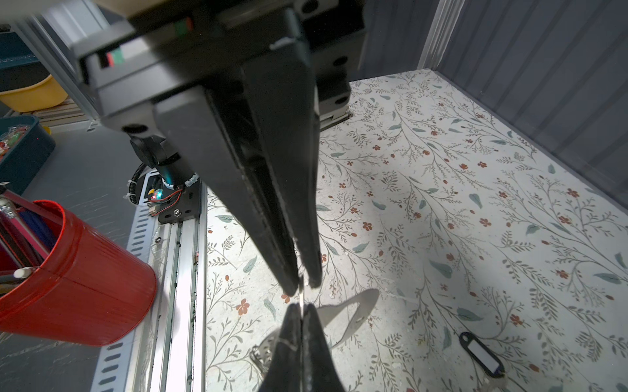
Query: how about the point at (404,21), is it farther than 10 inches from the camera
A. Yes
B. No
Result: A
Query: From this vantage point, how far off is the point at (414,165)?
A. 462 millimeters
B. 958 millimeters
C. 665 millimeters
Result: A
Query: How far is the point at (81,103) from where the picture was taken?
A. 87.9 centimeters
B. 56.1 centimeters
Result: B
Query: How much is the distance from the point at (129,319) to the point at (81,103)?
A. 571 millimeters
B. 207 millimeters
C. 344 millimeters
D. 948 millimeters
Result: A
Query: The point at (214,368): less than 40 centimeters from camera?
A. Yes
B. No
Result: A
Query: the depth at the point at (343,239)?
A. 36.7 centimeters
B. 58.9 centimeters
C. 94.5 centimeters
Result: A
